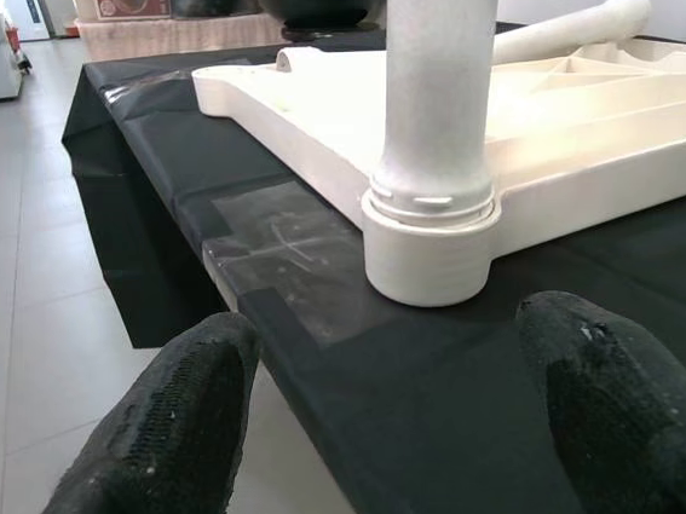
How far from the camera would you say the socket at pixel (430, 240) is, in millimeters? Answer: I'd estimate 191 millimeters.
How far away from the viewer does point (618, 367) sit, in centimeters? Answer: It's about 6.7 centimeters away.
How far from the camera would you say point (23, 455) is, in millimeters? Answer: Approximately 881 millimeters.
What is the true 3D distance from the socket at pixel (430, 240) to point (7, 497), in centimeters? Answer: It comes to 95.4 centimeters.
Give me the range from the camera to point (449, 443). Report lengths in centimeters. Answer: The depth is 15.7 centimeters.
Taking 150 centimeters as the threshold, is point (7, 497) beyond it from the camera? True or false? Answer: false
